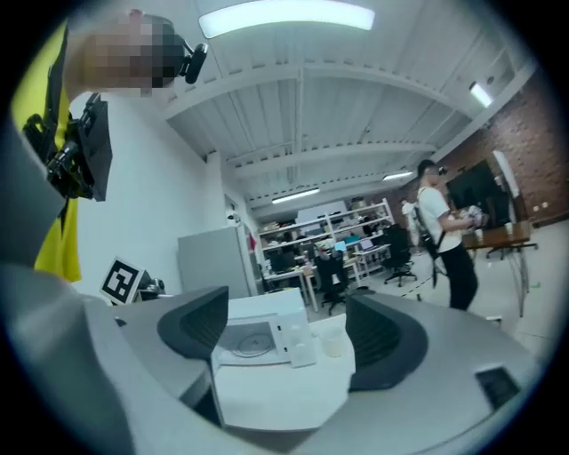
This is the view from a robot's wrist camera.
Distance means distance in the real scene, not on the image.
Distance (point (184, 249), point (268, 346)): 87.4 cm
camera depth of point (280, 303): 53.2 cm
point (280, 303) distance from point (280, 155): 245.2 cm
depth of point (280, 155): 234.3 cm
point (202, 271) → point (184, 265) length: 16.1 cm
